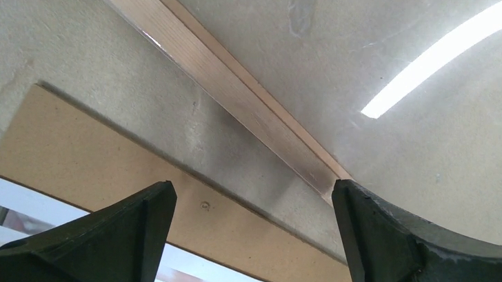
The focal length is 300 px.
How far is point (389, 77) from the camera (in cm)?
16.6
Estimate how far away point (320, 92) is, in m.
0.164
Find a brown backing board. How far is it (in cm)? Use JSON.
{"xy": [62, 154], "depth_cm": 15.5}
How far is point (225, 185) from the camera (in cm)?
17.5
